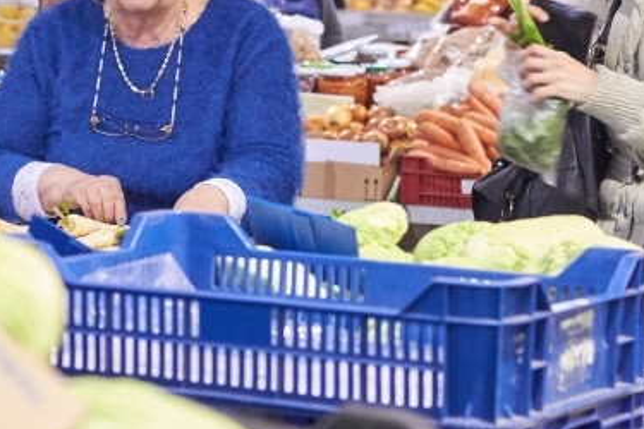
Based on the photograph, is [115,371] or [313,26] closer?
[115,371]

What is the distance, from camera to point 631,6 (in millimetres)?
3664

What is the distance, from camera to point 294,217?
93.5 inches

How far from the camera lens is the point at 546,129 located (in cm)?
338

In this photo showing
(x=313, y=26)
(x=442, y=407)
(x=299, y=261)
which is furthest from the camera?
(x=313, y=26)

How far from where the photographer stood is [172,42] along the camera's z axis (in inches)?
136

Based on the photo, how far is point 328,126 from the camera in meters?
5.85

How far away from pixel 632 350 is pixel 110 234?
1308mm

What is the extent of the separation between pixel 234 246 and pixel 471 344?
546 millimetres

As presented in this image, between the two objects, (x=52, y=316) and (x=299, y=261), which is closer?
(x=52, y=316)

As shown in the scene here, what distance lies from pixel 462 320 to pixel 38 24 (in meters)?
1.83

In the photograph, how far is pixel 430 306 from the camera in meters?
1.90

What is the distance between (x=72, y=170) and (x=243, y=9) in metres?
0.47

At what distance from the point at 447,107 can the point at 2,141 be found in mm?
2569

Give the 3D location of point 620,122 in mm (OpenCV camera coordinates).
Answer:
(547, -168, 3377)

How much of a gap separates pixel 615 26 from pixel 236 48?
0.78 m

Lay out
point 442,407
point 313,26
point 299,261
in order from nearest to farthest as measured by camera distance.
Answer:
point 442,407 → point 299,261 → point 313,26

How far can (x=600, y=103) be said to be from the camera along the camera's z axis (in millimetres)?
3365

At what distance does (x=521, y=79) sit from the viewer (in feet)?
11.1

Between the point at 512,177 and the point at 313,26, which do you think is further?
the point at 313,26

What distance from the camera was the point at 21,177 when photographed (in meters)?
3.36

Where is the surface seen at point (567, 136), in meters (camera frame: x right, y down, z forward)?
(0.48, -0.15, 3.59)

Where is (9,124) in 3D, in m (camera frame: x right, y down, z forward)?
(-0.59, -0.17, 3.47)
